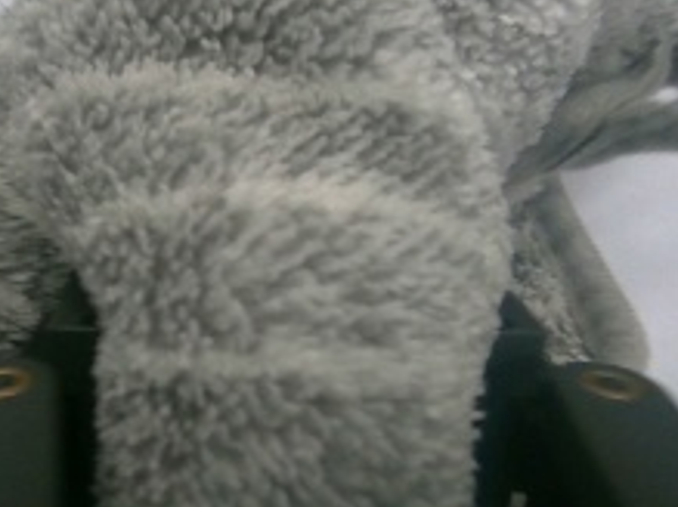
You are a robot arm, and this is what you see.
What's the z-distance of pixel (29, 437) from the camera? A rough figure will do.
approx. 61 millimetres
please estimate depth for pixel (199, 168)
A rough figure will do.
approx. 68 millimetres
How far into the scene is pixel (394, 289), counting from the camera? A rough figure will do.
approx. 66 millimetres
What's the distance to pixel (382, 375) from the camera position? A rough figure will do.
approx. 65 millimetres
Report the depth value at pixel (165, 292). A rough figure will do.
approx. 67 millimetres
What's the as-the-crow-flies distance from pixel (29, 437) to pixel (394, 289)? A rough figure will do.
approx. 38 millimetres
